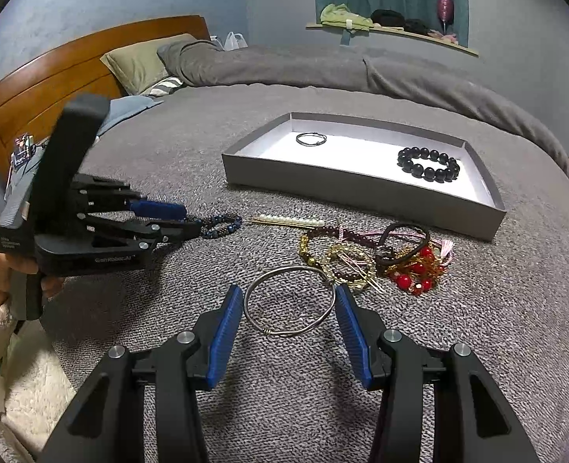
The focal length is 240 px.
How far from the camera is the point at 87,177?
173mm

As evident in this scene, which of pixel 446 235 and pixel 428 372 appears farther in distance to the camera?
pixel 446 235

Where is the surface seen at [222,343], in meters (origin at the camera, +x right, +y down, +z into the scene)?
(-0.023, 0.042, 0.082)

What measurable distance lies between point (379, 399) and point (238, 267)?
5.21 inches

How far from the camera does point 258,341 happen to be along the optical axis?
13.9 cm

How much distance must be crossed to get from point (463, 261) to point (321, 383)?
14.5 centimetres

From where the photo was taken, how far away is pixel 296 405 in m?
0.111

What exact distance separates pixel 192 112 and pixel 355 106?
44.1 centimetres

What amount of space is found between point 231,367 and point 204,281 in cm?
6.7

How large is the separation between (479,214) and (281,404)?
21.0cm

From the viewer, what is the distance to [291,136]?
36.8 centimetres

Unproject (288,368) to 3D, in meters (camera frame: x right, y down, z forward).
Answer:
(0.002, 0.081, 0.127)

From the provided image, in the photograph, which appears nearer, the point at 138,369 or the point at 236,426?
the point at 138,369

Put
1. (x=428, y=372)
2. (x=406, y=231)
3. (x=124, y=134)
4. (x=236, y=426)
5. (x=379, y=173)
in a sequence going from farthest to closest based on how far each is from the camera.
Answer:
(x=124, y=134) > (x=379, y=173) > (x=406, y=231) > (x=236, y=426) > (x=428, y=372)

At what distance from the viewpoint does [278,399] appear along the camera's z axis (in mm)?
114

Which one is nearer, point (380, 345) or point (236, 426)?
point (380, 345)

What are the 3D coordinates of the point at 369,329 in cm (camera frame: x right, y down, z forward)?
(3.3, 3.7, 8.3)

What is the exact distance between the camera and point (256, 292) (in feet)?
0.524

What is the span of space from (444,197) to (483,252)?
0.212 feet

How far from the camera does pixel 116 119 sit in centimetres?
70.1

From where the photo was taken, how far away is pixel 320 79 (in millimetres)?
695

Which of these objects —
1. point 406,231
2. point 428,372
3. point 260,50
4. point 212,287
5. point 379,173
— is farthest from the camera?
point 260,50

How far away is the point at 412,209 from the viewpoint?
0.619ft
